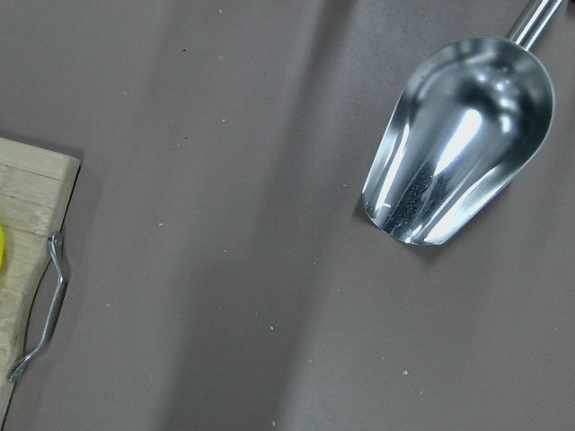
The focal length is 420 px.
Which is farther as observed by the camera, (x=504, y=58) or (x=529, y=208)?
(x=529, y=208)

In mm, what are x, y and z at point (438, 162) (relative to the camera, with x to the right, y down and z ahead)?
(108, -37, 297)

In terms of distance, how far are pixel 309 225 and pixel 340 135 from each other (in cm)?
7.5

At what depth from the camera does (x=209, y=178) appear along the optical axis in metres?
0.330

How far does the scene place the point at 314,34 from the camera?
0.335 m

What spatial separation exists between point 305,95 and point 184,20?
120 millimetres

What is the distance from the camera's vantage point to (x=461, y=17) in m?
0.328

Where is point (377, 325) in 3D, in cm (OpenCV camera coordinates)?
(6.7, 8.3, 31.1)

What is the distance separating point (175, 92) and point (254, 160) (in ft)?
0.284

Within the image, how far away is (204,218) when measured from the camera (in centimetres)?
32.8

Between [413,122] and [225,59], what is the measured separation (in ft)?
0.519

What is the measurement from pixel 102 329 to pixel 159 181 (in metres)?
0.124

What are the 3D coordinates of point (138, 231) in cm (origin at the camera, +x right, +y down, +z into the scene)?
(-11.9, 1.4, 33.1)

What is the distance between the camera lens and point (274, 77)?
334mm

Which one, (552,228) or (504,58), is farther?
(552,228)

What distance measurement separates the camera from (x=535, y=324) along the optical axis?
0.993ft

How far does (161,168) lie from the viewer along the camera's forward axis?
0.334m

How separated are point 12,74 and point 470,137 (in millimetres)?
373

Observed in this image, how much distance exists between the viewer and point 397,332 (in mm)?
309

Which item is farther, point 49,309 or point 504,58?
point 49,309

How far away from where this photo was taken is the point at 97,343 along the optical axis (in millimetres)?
325
